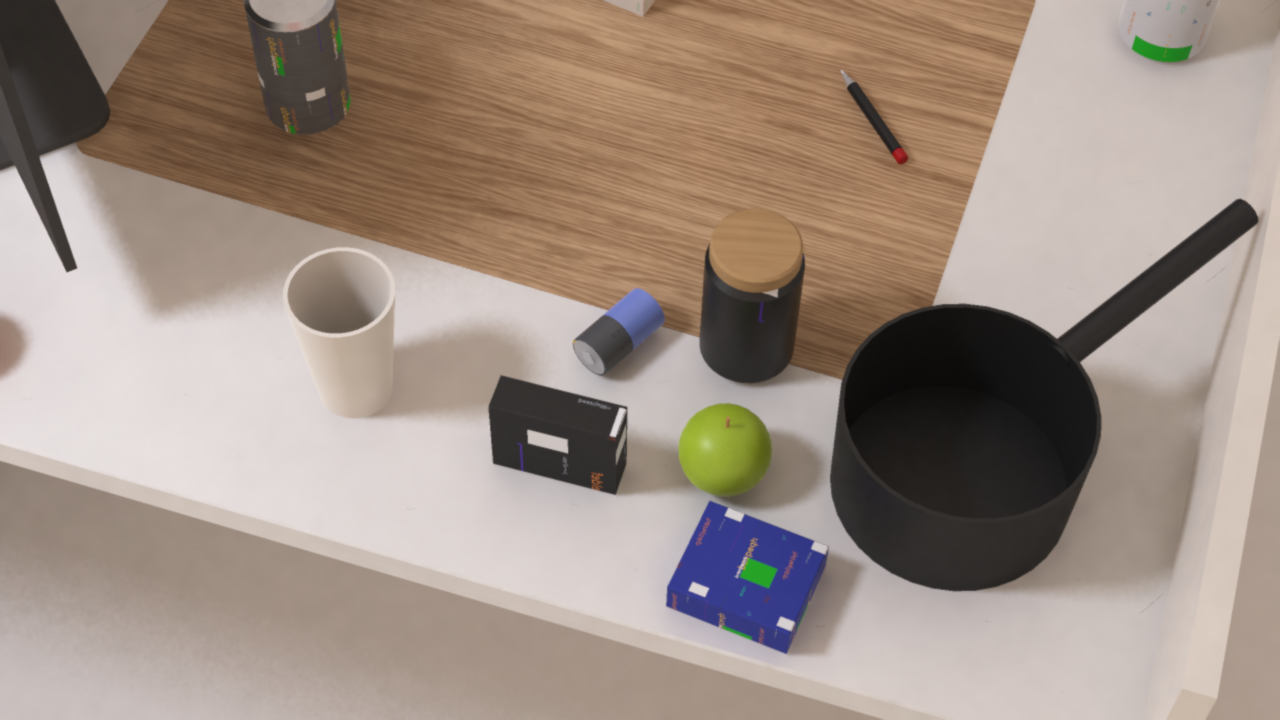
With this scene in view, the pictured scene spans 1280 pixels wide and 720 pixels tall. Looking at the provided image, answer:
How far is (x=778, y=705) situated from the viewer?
2137 millimetres

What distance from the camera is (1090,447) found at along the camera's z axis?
1.352 metres

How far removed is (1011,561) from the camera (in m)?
1.354

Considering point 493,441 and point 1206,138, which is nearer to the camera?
point 493,441

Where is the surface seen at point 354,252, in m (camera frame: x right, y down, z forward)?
(-0.191, -0.072, 1.389)

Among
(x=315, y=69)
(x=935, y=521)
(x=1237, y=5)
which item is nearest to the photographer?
(x=935, y=521)

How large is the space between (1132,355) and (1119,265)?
0.081m

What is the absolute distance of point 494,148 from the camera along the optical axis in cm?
158.9

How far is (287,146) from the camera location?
1587 mm

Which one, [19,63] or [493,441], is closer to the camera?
[493,441]

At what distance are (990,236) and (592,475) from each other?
0.369m

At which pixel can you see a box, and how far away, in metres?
(558, 434), 1.372 metres

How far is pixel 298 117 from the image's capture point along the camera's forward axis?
1571mm

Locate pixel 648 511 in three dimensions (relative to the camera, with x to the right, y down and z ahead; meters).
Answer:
(0.006, 0.103, 1.410)

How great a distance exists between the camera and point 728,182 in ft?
5.162

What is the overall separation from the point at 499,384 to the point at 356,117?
0.329 metres

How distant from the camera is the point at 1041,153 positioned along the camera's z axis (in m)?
1.595

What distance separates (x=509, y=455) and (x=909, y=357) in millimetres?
283

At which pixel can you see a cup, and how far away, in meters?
(339, 307), 1.430 meters
